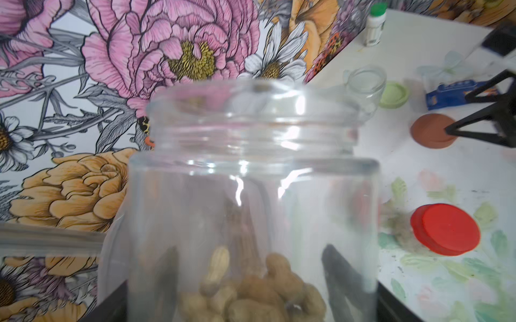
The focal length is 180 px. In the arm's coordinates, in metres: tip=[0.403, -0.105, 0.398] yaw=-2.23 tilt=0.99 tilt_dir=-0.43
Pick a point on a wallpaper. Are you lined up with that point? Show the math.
Wallpaper: at (90, 56)
Spot straight below the gripper: (252, 257)
Offset right in the image ≈ -0.268 m
Offset up in the image ≈ 0.266 m
Image right, in the arm's axes = (cos(yaw), sin(yaw)) = (cos(-2.23), sin(-2.23)) = (-0.612, -0.790)
Image up, in the arm's axes = (-sin(yaw), cos(yaw)) = (0.790, -0.612)
Move = offset right × image right + offset up × image up = -0.268 × (-0.612, -0.790) + 0.266 × (0.790, -0.612) = (0.374, 0.049) m
Target = tip + move = (0.403, -0.105) + (0.374, 0.049) = (0.777, -0.056) m
Distance to move = √(0.374² + 0.049²) = 0.377 m
Lined up (within 0.02 m)? 0.377 ≥ 0.02, so no
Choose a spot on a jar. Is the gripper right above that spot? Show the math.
Jar: at (438, 230)
Spot straight below the gripper: (252, 257)
Offset right in the image ≈ 0.204 m
Offset up in the image ≈ 0.031 m
Image right, in the arm's axes = (cos(yaw), sin(yaw)) = (cos(-2.23), sin(-2.23)) = (-0.612, -0.790)
Image up, in the arm's axes = (-sin(yaw), cos(yaw)) = (0.790, -0.612)
Move = offset right × image right + offset up × image up = 0.204 × (-0.612, -0.790) + 0.031 × (0.790, -0.612) = (-0.100, -0.180) m
Target = tip + move = (0.403, -0.105) + (-0.100, -0.180) = (0.303, -0.285) m
Distance to move = √((-0.100)² + (-0.180)²) = 0.206 m
Lined up (within 0.02 m)? 0.206 ≥ 0.02, so no
